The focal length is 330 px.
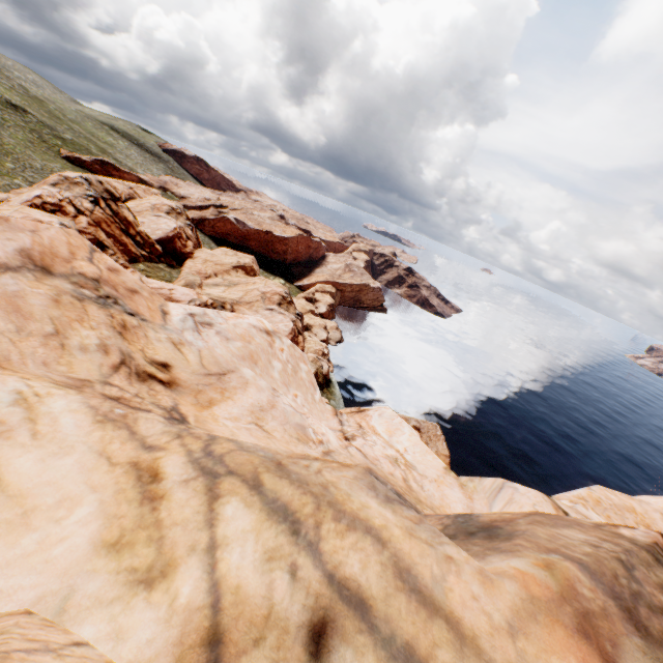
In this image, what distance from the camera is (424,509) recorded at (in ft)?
32.6

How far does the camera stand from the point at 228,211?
75.4m

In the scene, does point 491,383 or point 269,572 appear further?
point 491,383

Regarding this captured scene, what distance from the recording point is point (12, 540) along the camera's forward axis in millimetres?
3701

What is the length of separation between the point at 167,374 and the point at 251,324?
6510 millimetres

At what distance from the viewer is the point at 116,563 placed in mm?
3738

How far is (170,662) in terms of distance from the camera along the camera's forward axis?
3008mm

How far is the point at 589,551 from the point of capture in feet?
16.9

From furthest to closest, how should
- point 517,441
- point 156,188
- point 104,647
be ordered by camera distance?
point 156,188 → point 517,441 → point 104,647

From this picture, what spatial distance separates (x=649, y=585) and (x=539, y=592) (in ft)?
6.46

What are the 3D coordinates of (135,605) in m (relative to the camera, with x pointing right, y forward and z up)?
(-2.00, 3.38, -2.79)

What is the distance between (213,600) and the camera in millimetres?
3537

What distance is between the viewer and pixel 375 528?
471cm

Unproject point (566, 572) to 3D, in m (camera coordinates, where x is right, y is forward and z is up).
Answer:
(3.27, 4.61, -3.35)

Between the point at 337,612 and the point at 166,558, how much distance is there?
2.05m

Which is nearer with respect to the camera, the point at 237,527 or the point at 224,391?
the point at 237,527

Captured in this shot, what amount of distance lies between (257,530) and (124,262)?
43.9 metres

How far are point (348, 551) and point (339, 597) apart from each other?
0.58 metres

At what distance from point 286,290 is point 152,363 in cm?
4446

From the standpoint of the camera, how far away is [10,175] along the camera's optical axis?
41938 millimetres

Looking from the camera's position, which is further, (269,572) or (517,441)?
(517,441)

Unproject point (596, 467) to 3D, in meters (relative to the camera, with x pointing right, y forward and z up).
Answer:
(46.68, 58.47, -24.03)

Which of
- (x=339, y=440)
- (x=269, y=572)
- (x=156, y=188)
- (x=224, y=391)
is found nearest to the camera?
(x=269, y=572)
